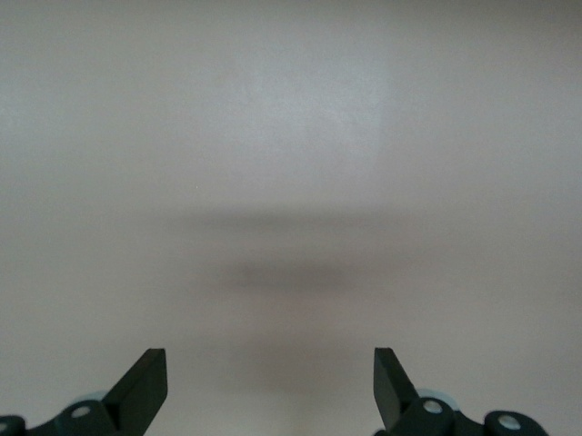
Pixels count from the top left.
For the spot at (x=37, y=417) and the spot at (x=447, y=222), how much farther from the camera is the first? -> ~3.2 in
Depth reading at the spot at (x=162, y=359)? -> ~5.8 in
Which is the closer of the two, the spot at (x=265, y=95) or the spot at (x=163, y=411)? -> the spot at (x=265, y=95)
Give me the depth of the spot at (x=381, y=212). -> ~20.5 in
